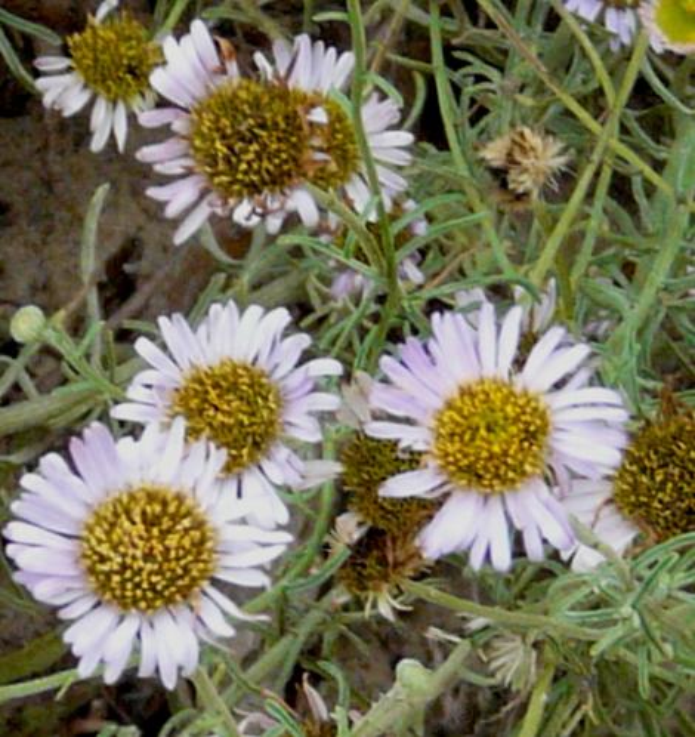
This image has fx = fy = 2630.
the dried flower head seen at (368, 481) width estimate:
1.2 centimeters.
the white daisy flower seen at (262, 133) depth value:
29.4 centimeters.
length of the white daisy flower seen at (262, 133):
3.1 centimeters.
measured depth of the dried flower head seen at (368, 481):
29.3 centimeters.
